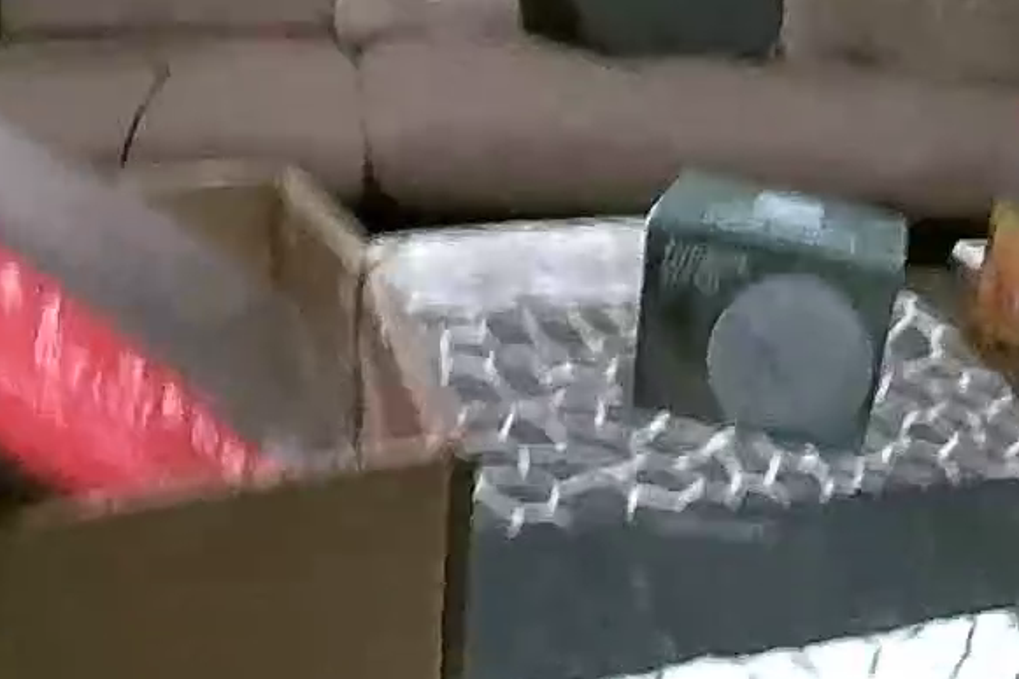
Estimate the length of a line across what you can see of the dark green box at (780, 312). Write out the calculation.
Physical size ~ 11.4 cm
Opposite edges: (643, 284), (887, 334)
Size in the image = sqrt((887 - 643)**2 + (334 - 284)**2) = 249 px
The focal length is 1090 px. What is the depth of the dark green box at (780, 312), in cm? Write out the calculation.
Depth = focal length * physical size / size in the image = 1090 * 11.4 / 249 = 49.9 cm
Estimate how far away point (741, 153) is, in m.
1.198
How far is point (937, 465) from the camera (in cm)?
50.2
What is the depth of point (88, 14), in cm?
144.1
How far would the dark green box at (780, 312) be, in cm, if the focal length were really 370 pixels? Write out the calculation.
Depth = focal length * physical size / size in the image = 370 * 11.4 / 249 = 16.9 cm
